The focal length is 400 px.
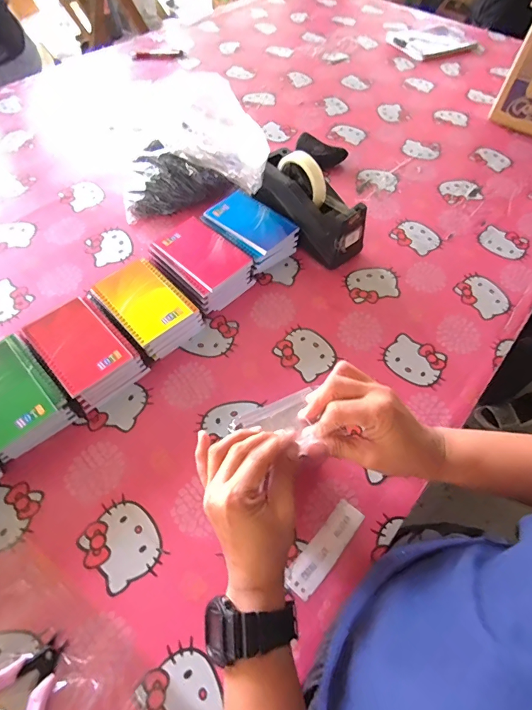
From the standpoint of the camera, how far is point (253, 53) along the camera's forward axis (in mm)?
1067

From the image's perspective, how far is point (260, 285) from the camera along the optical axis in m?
0.622

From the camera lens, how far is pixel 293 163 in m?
0.597

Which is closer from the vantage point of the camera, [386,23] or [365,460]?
[365,460]

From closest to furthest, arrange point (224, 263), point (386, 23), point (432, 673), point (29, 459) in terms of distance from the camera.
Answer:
1. point (432, 673)
2. point (29, 459)
3. point (224, 263)
4. point (386, 23)

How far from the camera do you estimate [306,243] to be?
25.36 inches

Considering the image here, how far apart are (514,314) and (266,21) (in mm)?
1177

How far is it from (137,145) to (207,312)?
0.370 meters

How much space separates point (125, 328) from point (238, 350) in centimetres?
15.3

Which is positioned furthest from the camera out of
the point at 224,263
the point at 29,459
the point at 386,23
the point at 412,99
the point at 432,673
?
the point at 386,23

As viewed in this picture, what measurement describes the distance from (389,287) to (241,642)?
51.2 cm

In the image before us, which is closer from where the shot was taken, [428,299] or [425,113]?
[428,299]

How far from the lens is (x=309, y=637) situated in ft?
1.255

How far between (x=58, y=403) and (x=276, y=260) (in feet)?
1.224

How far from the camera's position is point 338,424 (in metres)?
0.326

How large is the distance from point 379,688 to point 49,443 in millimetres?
416

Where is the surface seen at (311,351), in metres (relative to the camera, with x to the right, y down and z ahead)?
(0.063, -0.005, 0.557)

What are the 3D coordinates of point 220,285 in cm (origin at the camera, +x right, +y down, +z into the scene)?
(-6.7, -10.2, 58.1)

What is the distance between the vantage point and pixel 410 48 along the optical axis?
1.094m

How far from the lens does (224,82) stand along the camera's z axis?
0.635m

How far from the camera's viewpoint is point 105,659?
0.367 m

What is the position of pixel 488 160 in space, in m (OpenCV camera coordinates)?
(0.463, -0.404, 0.823)

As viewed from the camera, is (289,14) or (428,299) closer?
(428,299)
